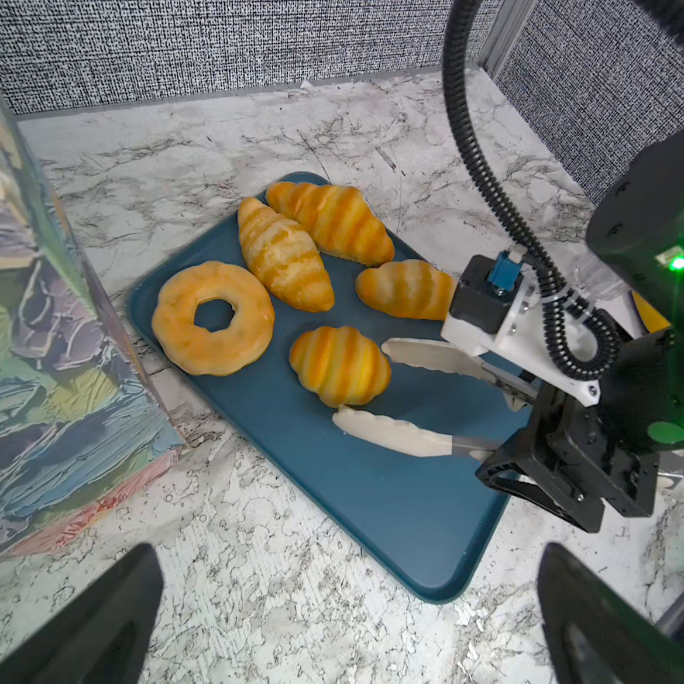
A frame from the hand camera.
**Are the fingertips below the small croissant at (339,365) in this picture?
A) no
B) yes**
B)

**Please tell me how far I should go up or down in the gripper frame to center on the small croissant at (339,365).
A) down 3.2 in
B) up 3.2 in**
A)

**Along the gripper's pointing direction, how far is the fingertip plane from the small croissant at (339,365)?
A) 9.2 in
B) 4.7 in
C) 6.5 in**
A)

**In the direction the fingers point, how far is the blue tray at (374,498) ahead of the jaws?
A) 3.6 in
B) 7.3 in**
B)

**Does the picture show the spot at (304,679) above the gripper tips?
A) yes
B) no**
B)

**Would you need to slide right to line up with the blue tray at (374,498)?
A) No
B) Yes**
B)

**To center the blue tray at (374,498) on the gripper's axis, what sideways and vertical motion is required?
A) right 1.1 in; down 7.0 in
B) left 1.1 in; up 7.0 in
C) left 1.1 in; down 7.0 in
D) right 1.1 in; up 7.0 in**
A)

